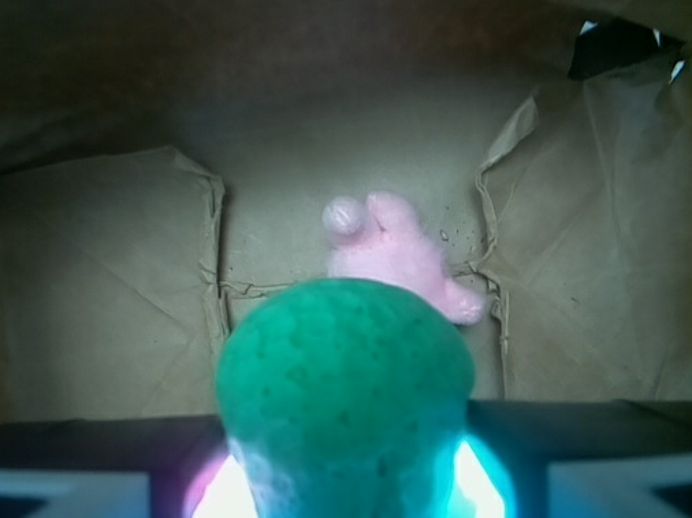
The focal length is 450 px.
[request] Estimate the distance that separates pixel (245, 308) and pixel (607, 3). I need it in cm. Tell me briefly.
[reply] Looks like 14.4 centimeters.
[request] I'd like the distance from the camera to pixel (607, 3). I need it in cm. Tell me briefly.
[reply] It's about 11.2 centimeters away.
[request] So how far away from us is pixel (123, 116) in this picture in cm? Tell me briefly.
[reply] Somewhere near 16.4 centimeters.
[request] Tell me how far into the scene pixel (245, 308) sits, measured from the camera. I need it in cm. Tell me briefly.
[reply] About 16.8 centimeters.
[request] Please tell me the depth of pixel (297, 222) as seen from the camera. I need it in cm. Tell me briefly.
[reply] Estimated at 17.3 centimeters.
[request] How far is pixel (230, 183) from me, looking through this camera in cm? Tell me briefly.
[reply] Depth: 17.3 centimeters.
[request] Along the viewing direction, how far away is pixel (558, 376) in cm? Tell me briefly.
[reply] It's roughly 16.6 centimeters from the lens.
